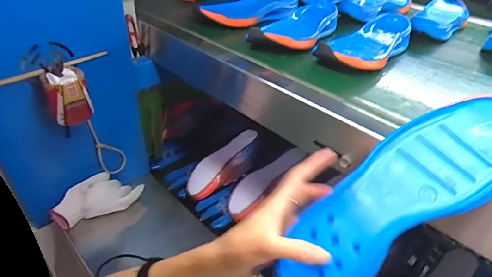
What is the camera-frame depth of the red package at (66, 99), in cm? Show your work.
Edges: (65, 66), (82, 122)
True size across the view ≈ 10.6 cm
Size in pixels = √((82 − 65)² + (122 − 66)²) = 59 px
Focal length ≈ 330 px
Distance from the camera = focal length × true size / size in pixels = 330 × 10.6 / 59 = 59.3 cm
